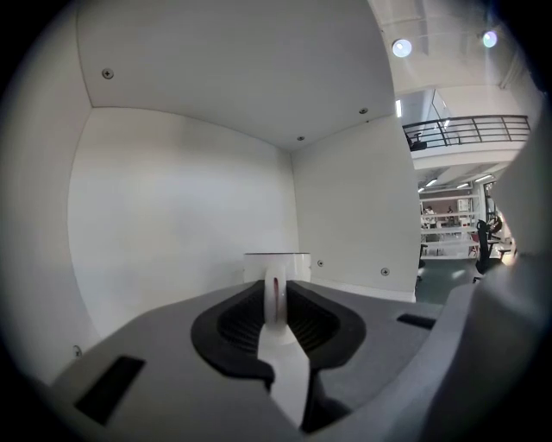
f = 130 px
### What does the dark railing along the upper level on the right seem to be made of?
Metal

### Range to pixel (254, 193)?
~23.0 cm

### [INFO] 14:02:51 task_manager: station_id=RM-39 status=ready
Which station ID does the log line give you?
RM-39

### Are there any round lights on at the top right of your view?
Yes, two are lit.

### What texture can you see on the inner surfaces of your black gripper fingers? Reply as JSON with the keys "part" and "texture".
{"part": "inner surfaces of the black gripper fingers", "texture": "ridged"}

